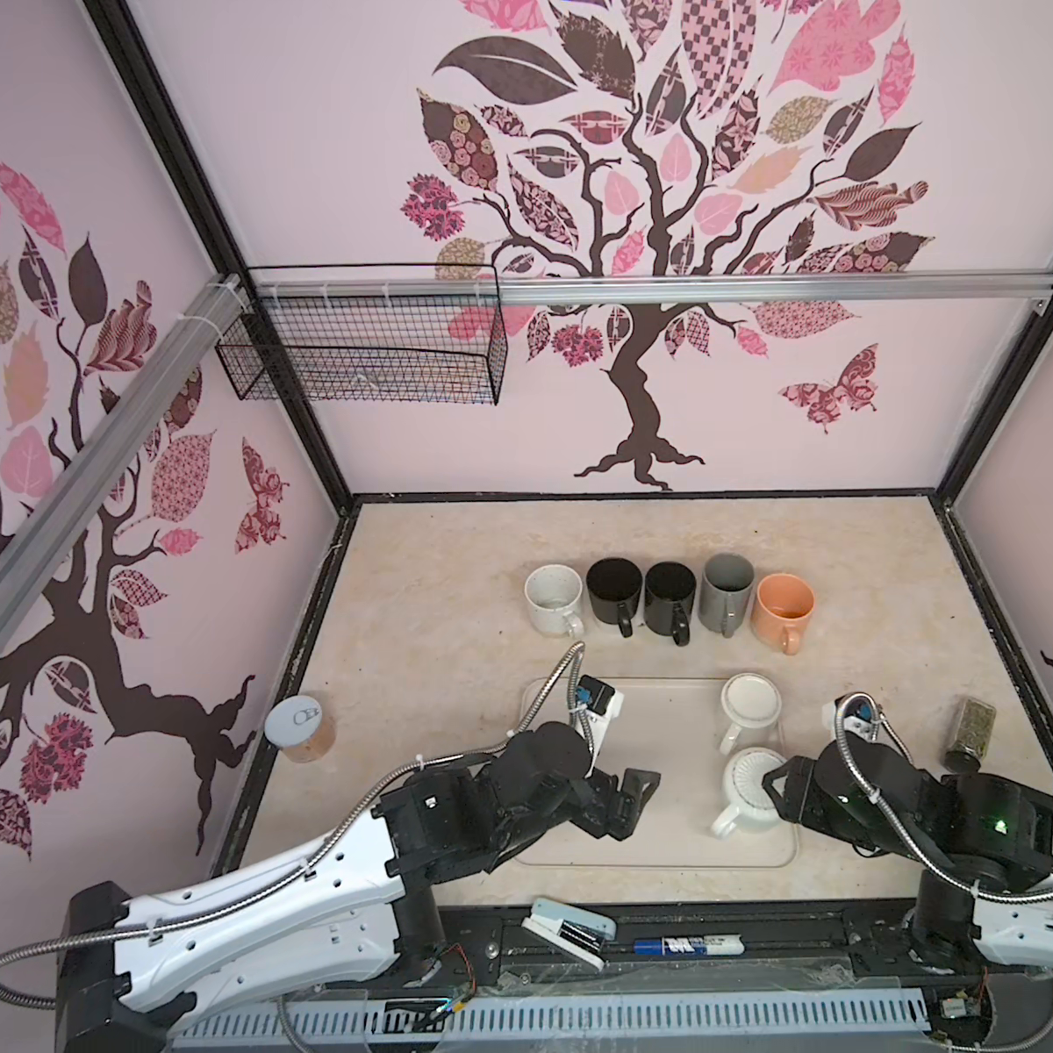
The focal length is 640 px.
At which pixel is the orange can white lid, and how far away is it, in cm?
(298, 727), 87.8 cm
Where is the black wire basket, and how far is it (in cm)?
(359, 334), 97.4 cm
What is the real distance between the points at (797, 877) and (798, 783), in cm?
23.4
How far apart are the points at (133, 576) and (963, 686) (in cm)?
113.6
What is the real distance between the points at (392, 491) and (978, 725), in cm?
109.4
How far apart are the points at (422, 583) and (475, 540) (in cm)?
13.0
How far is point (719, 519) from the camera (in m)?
1.205
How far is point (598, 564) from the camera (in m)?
1.003
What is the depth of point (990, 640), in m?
1.037
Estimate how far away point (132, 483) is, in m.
0.738
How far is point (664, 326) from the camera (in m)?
1.025
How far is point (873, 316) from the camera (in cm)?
102.5
